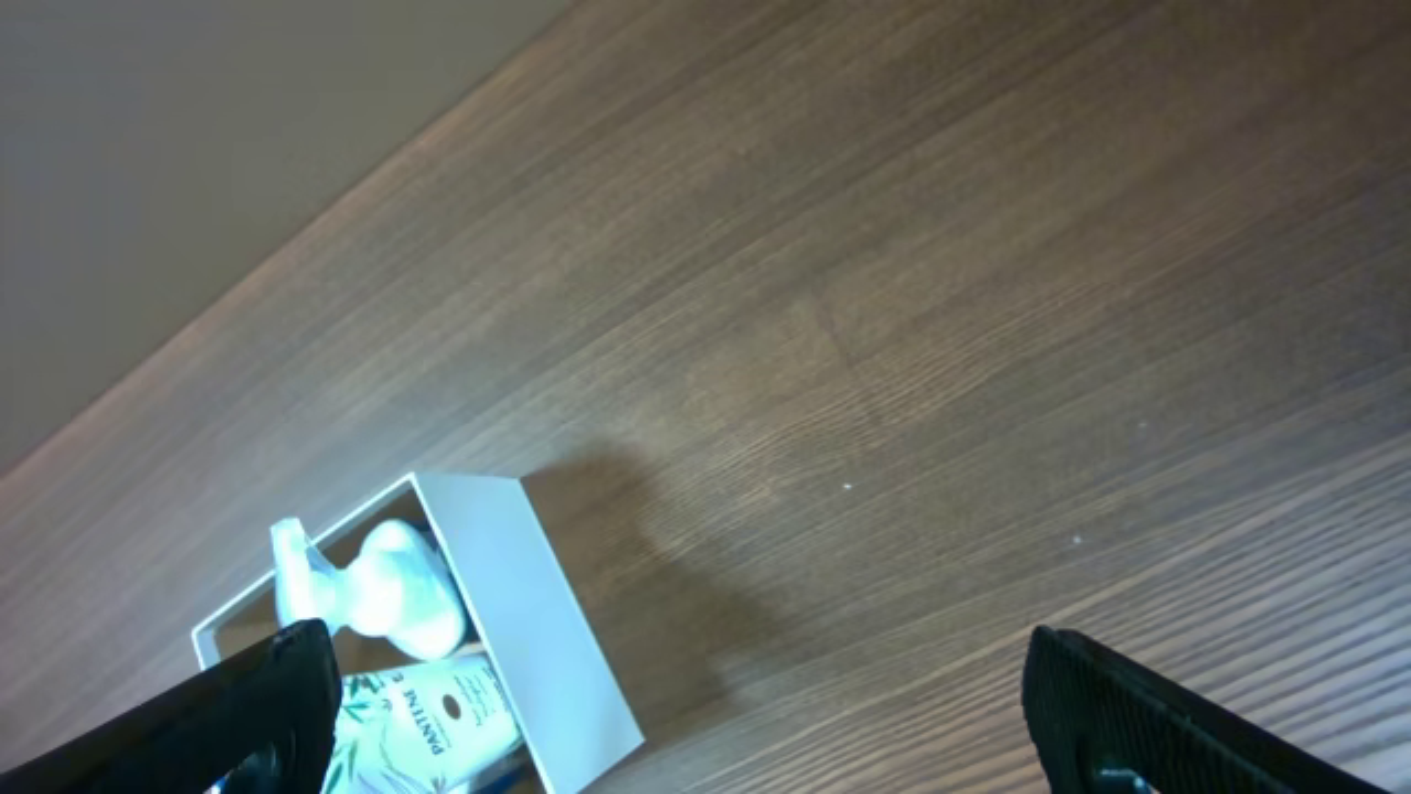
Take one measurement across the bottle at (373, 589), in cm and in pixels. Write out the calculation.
True size: about 8.4 cm
Endpoints: (277, 588), (456, 591)
Size in pixels = sqrt((456 - 277)^2 + (591 - 588)^2) = 179 px
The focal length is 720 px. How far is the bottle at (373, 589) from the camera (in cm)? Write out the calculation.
Depth = focal length * true size / size in pixels = 720 * 8.4 / 179 = 33.8 cm
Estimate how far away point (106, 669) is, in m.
0.586
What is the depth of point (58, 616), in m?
0.615
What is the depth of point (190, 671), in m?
0.556
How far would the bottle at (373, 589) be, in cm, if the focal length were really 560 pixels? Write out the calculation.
Depth = focal length * true size / size in pixels = 560 * 8.4 / 179 = 26.3 cm
